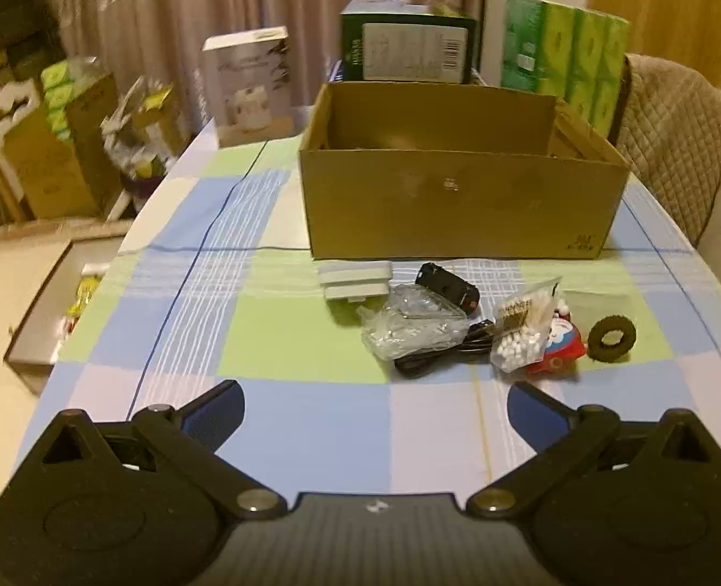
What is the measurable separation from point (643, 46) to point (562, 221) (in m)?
0.641

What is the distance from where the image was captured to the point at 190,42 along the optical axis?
131.5 cm

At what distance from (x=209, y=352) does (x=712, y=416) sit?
0.478 metres

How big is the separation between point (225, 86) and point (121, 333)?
41.7 centimetres

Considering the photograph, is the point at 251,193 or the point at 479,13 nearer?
the point at 251,193

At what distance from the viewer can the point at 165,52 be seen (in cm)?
133.2

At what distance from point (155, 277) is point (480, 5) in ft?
4.811

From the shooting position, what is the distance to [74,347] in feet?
1.116

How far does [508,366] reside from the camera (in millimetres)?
293

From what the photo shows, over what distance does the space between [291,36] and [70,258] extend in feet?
3.835

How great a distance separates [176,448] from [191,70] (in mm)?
1767

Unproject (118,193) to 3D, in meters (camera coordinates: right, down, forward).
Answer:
(-0.810, -0.326, 1.146)

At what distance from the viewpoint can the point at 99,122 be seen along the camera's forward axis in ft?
3.288

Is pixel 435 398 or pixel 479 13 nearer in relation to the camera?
pixel 435 398

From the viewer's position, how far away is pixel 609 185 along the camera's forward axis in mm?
345

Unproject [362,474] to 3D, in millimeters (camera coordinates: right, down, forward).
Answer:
(0, 127, 264)

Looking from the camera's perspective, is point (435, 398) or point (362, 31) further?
point (362, 31)

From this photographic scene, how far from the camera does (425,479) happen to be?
0.849 ft

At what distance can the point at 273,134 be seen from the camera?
637 mm

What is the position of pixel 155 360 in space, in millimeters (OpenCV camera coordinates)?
(-189, 63, 334)

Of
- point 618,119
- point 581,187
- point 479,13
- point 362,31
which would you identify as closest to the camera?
point 581,187

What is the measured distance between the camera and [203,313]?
1.233 feet

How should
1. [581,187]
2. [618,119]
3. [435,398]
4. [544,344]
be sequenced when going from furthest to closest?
[618,119] → [581,187] → [435,398] → [544,344]
